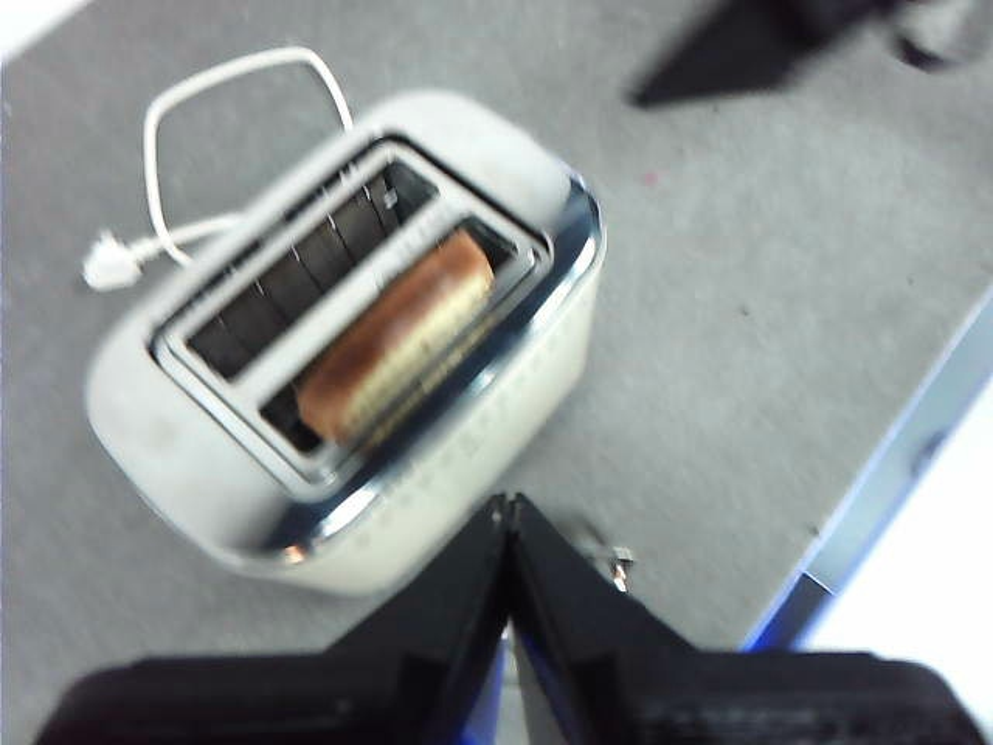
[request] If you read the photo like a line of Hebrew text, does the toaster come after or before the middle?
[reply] after
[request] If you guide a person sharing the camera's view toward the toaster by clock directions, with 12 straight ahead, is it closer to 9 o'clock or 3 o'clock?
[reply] 9 o'clock
